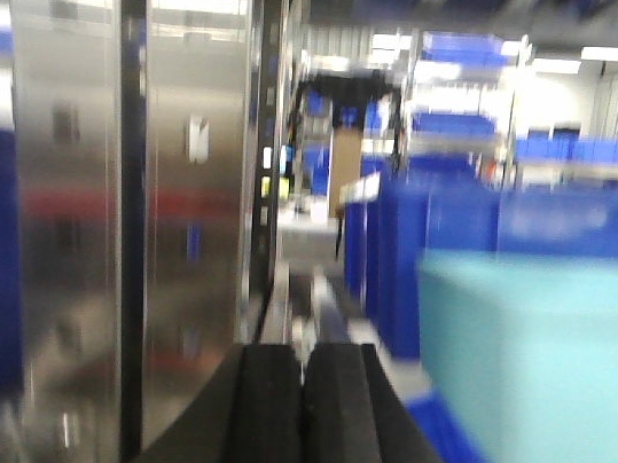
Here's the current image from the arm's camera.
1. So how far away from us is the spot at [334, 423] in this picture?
87 mm or so.
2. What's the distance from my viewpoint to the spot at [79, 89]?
242 mm.
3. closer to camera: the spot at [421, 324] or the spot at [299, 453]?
The spot at [299, 453] is nearer.
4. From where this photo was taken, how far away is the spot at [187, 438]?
The depth is 82 mm.
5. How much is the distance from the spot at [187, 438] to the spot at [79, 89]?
Approximately 202 mm.
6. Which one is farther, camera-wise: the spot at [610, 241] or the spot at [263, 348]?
I'd go with the spot at [610, 241].
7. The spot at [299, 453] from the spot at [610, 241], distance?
My estimate is 527 mm.
